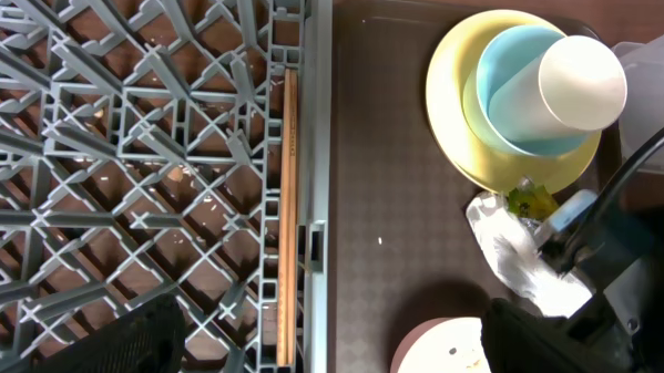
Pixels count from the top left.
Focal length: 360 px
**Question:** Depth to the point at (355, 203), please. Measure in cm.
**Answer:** 32.4

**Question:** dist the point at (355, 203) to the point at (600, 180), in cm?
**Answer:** 25.7

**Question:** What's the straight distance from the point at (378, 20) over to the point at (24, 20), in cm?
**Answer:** 29.7

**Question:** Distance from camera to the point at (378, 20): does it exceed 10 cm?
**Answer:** Yes

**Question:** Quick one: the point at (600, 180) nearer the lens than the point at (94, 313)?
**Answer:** No

